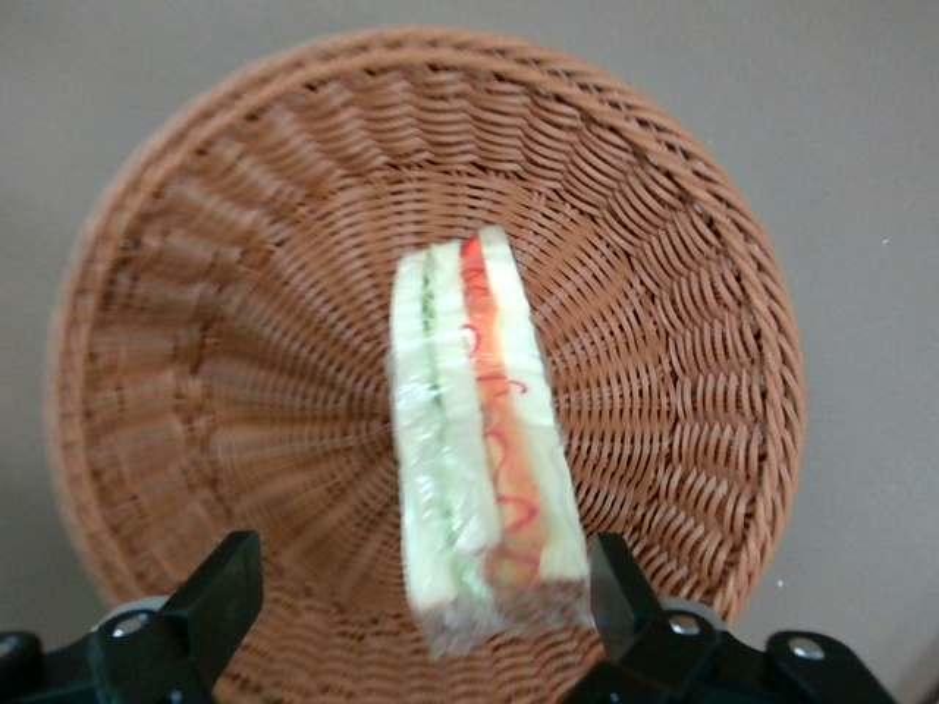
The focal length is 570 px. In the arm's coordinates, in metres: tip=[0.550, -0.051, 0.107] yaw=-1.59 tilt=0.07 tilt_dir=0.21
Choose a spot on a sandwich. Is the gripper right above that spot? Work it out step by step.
Sandwich: at (473, 456)
Going straight down, the gripper lands at: (431, 541)
Error right in the picture ≈ 0.013 m
Error up in the picture ≈ 0.023 m
Picture right, in the arm's axes = (cos(yaw), sin(yaw)) = (cos(-1.59), sin(-1.59)) = (-0.019, -1.000)
Picture up, in the arm's axes = (-sin(yaw), cos(yaw)) = (1.000, -0.019)
Move = error right × picture right + error up × picture up = 0.013 × (-0.019, -1.000) + 0.023 × (1.000, -0.019) = (0.023, -0.013) m
Goal = tip + move = (0.550, -0.051) + (0.023, -0.013) = (0.573, -0.064) m
Length of the move = √(0.023² + (-0.013)²) = 0.026 m
Lined up (within 0.02 m)? 0.026 ≥ 0.02, so no
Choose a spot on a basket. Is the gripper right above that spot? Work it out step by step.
Basket: at (222, 294)
Going straight down, the gripper lands at: (431, 541)
Error right in the picture ≈ -0.099 m
Error up in the picture ≈ 0.074 m
Picture right, in the arm's axes = (cos(yaw), sin(yaw)) = (cos(-1.59), sin(-1.59)) = (-0.019, -1.000)
Picture up, in the arm's axes = (-sin(yaw), cos(yaw)) = (1.000, -0.019)
Move = error right × picture right + error up × picture up = -0.099 × (-0.019, -1.000) + 0.074 × (1.000, -0.019) = (0.076, 0.098) m
Goal = tip + move = (0.550, -0.051) + (0.076, 0.098) = (0.626, 0.047) m
Length of the move = √(0.076² + 0.098²) = 0.124 m
Lined up (within 0.02 m)? 0.124 ≥ 0.02, so no
